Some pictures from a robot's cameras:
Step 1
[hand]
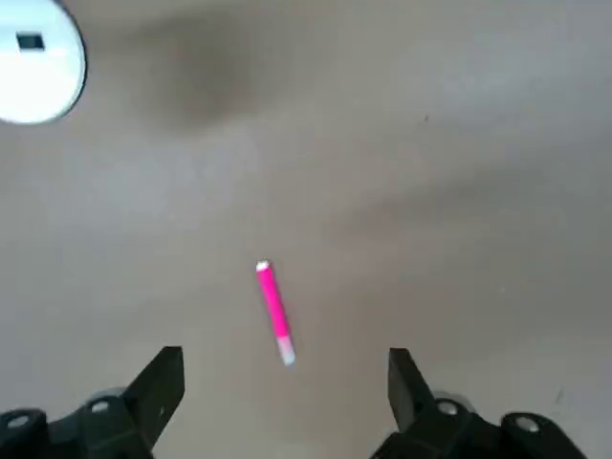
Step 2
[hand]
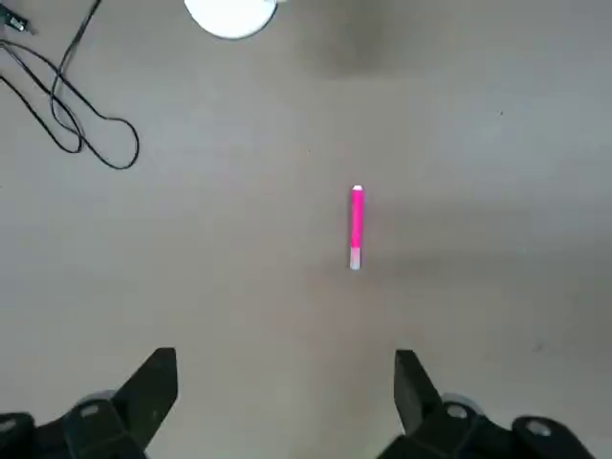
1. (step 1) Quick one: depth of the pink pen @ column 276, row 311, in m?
0.448 metres.
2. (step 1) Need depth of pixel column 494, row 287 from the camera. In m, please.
0.447 metres.
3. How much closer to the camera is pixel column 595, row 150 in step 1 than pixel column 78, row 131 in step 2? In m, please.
0.157 metres.
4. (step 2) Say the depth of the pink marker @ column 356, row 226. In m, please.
0.583 metres.
